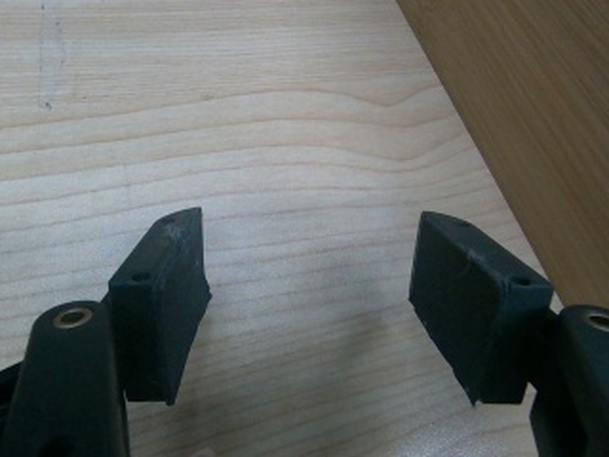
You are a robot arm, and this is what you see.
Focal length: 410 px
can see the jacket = no
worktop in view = yes
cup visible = no
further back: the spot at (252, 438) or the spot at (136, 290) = the spot at (252, 438)
